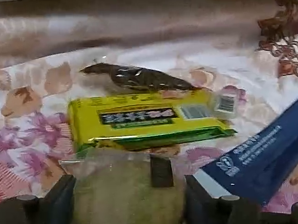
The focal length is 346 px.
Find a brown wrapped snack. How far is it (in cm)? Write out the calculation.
Position in the image: (141, 79)
Edges: (82, 73), (195, 86)
Size in pixels = sqrt((195 - 82)^2 + (86 - 73)^2) = 114 px
Actual size: about 9.0 cm
Depth = focal length * actual size / size in pixels = 346 * 9.0 / 114 = 27.3 cm
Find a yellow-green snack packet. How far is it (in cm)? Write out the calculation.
Position in the image: (148, 123)
Edges: (70, 128), (224, 112)
Size in pixels = sqrt((224 - 70)^2 + (128 - 112)^2) = 155 px
Actual size: about 11.1 cm
Depth = focal length * actual size / size in pixels = 346 * 11.1 / 155 = 24.8 cm
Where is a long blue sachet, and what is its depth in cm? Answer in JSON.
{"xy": [272, 148], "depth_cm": 21.8}
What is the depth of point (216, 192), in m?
0.191
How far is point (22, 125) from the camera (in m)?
0.232
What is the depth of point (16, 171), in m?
0.196
